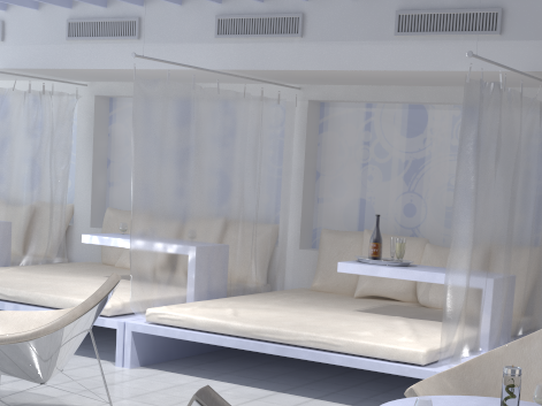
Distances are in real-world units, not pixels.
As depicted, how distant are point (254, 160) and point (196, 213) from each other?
81cm

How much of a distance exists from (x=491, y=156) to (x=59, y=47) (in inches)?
156

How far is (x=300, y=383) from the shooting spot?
6.32m

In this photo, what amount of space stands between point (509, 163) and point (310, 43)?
5.81 ft

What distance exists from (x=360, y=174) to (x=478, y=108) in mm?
2768

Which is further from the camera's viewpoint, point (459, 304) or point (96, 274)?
point (96, 274)

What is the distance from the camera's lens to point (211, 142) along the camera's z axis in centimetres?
717

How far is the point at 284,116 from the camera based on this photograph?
26.4ft

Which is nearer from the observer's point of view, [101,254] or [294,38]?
[294,38]

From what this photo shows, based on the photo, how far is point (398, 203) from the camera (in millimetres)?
7938

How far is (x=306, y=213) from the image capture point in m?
8.24

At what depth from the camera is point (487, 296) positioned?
232 inches

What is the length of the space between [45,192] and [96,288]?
1.96 metres

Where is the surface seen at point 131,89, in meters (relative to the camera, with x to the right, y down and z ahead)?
(-1.21, -0.98, 9.08)

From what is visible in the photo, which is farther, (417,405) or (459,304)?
(459,304)

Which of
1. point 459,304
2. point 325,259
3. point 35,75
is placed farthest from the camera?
point 35,75

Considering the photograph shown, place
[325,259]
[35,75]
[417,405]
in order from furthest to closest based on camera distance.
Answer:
1. [35,75]
2. [325,259]
3. [417,405]

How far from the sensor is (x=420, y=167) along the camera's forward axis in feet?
25.7

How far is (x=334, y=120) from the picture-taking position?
825cm

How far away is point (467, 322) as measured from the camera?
5594mm

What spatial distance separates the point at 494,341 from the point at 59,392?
99.4 inches

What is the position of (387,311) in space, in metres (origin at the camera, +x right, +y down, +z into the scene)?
(0.80, 0.74, 6.98)

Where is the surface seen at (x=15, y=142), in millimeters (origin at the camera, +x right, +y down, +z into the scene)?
(-2112, -495, 8630)
